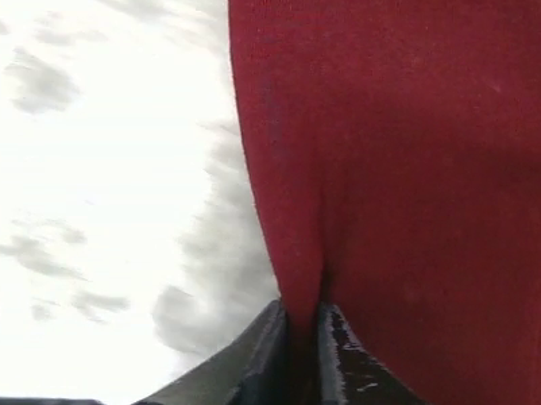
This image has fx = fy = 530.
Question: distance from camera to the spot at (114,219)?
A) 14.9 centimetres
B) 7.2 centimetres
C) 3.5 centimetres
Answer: A)

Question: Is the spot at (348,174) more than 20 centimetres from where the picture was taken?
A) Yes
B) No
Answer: B)

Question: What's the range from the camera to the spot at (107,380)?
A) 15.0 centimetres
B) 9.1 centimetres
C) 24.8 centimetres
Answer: A)

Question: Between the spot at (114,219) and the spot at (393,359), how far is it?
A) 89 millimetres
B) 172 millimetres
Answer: A)

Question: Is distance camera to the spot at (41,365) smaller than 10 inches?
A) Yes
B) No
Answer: A)

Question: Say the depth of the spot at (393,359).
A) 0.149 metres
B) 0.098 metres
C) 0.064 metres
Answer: A)

